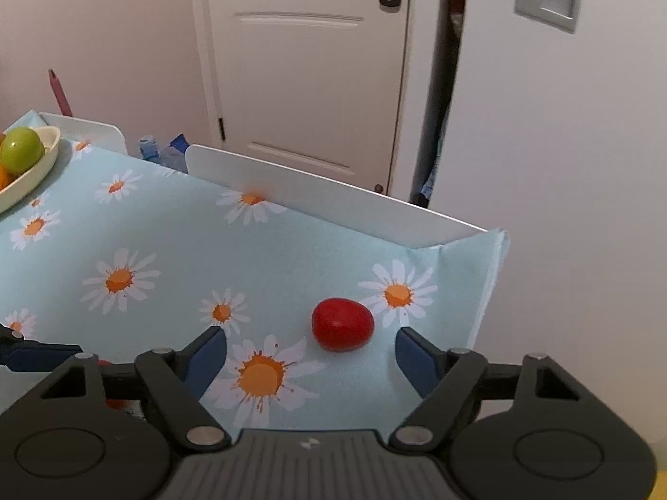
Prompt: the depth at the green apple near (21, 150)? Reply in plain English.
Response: Measured from the camera, the green apple near (21, 150) is 28 centimetres away.

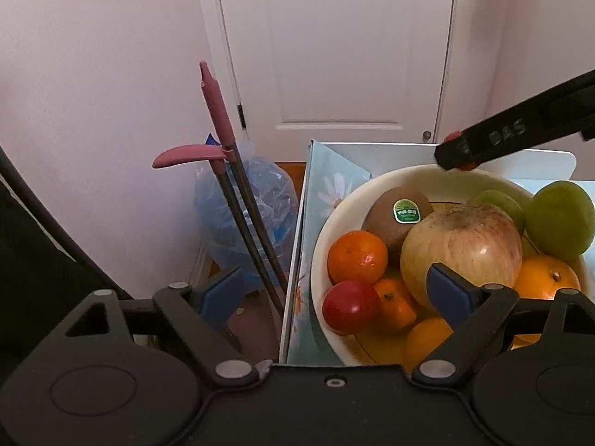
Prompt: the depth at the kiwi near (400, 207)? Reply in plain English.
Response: Measured from the camera, the kiwi near (400, 207) is 24 centimetres away.

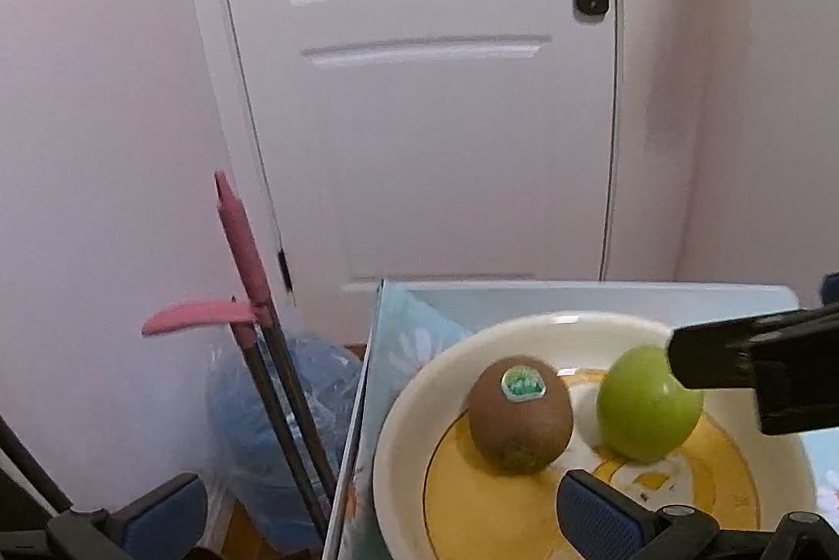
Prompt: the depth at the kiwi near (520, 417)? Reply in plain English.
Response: Measured from the camera, the kiwi near (520, 417) is 25 centimetres away.

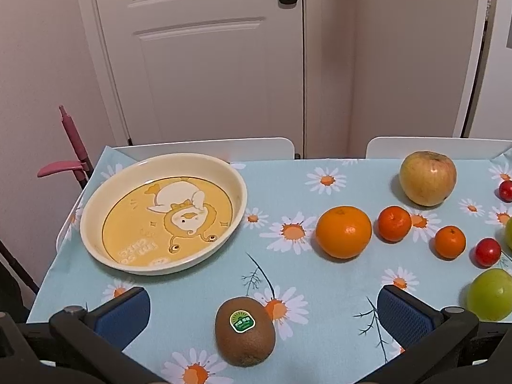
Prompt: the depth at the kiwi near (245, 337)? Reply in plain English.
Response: Measured from the camera, the kiwi near (245, 337) is 27 centimetres away.

